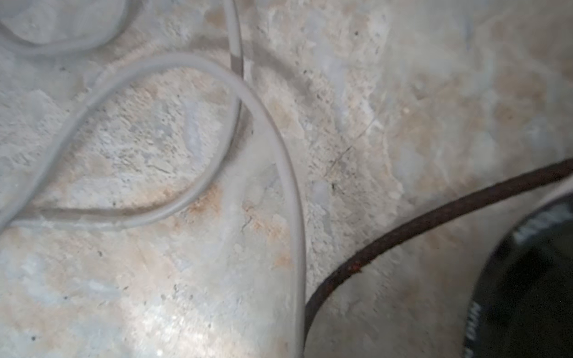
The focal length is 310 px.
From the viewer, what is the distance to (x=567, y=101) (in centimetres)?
9.4

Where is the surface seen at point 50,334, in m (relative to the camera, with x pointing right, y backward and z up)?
(-0.090, -0.116, -0.056)

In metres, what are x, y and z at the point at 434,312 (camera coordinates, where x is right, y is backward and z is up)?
(0.049, -0.096, -0.041)

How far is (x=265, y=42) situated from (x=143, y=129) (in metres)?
0.05

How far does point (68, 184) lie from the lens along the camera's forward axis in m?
0.12

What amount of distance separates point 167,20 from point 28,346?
0.13 metres

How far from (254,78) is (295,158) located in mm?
29

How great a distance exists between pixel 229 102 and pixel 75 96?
5.8cm

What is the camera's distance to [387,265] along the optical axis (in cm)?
9.9

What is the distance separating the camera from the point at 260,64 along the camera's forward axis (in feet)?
0.36

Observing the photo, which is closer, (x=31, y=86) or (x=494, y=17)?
(x=494, y=17)

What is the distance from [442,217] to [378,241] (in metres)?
0.02

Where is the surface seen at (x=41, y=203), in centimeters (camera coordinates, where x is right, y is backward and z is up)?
(-9.2, -11.9, -0.9)

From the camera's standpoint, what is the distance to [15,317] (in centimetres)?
11.9

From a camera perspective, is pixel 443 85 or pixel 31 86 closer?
pixel 443 85

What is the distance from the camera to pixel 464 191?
9.7 centimetres

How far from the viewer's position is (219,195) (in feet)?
0.36

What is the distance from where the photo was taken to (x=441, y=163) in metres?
0.10

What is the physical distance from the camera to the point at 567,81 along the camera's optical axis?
0.309ft

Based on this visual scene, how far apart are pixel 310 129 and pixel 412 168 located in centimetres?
3.6
